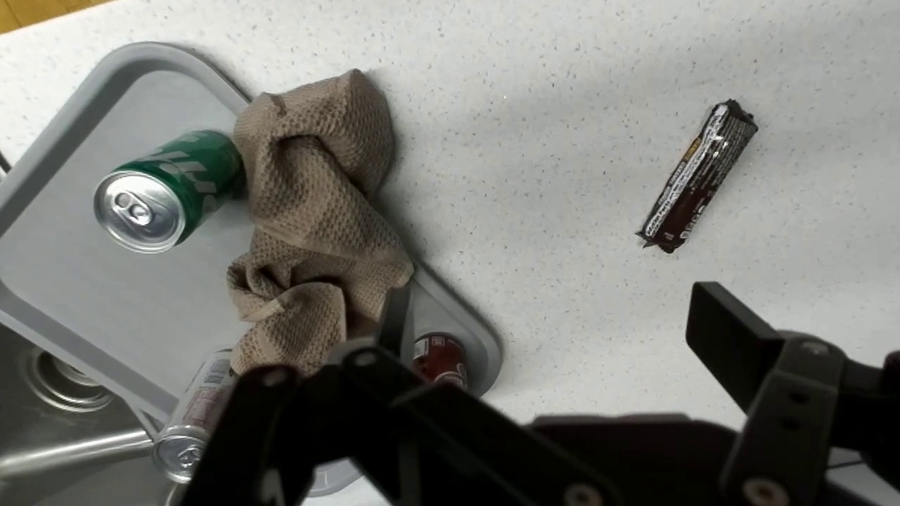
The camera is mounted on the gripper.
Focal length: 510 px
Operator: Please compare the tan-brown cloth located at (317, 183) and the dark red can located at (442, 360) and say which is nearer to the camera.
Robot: The tan-brown cloth.
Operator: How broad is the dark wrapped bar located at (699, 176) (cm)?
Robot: Approximately 3.5 centimetres.
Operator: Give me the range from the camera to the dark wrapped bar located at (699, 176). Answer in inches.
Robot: Approximately 15.6 inches.
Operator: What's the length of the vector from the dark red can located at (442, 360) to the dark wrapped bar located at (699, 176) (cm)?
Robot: Approximately 25.7 centimetres.
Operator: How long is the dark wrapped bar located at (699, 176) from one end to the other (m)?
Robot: Approximately 0.121 metres.
